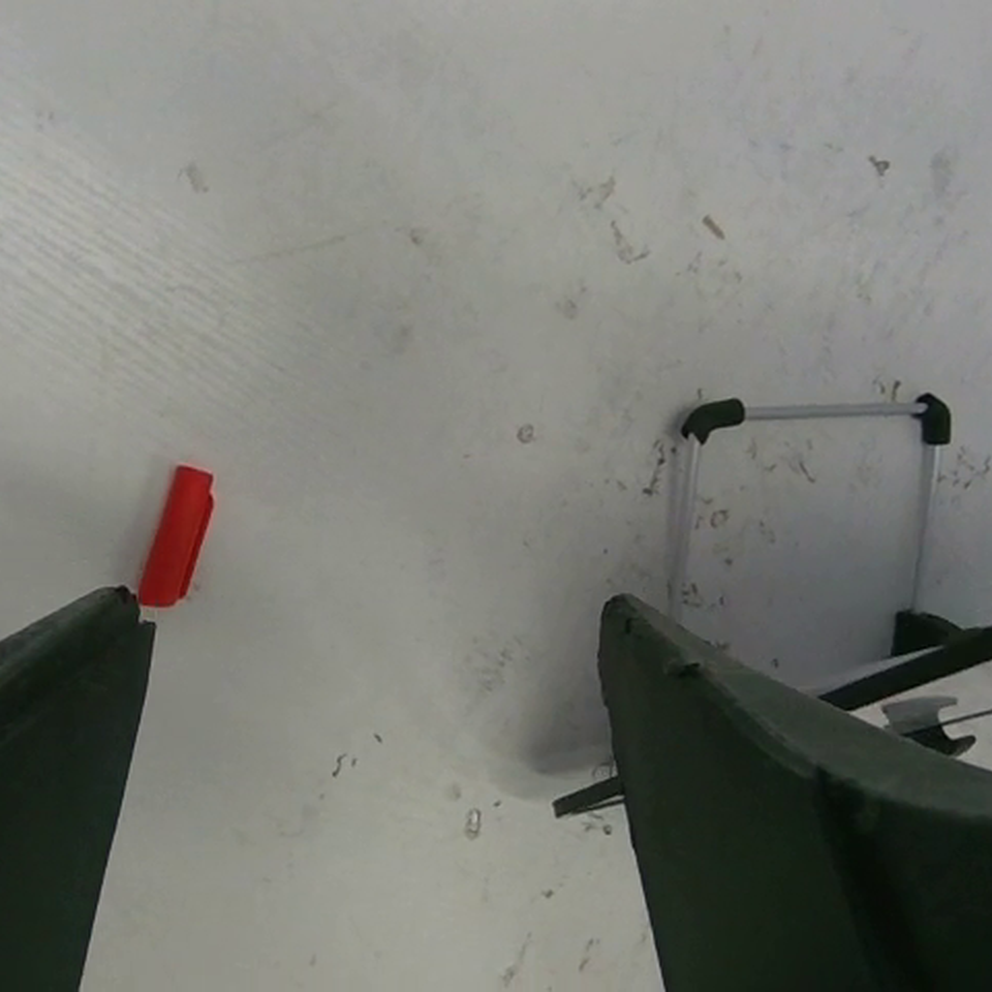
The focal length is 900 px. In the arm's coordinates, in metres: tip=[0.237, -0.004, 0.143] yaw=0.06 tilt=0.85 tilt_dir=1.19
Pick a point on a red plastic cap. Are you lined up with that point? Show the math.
Red plastic cap: pixel (187, 515)
Going straight down, the gripper lands at: (195, 510)
Gap right in the image ~ -0.002 m
Gap up in the image ~ -0.002 m
Image right, in the arm's axes = (cos(yaw), sin(yaw)) = (cos(0.06), sin(0.06)) = (0.998, 0.060)
Image up, in the arm's axes = (-sin(yaw), cos(yaw)) = (-0.060, 0.998)
Move = gap right * image right + gap up * image up = -0.002 * (0.998, 0.060) + (-0.002) * (-0.060, 0.998) = (-0.002, -0.002) m
New position = tip + move = (0.237, -0.004) + (-0.002, -0.002) = (0.235, -0.006) m
Length of the move = sqrt((-0.002)**2 + (-0.002)**2) = 0.003 m
Lined up (within 0.02 m)? 0.003 < 0.02, so yes
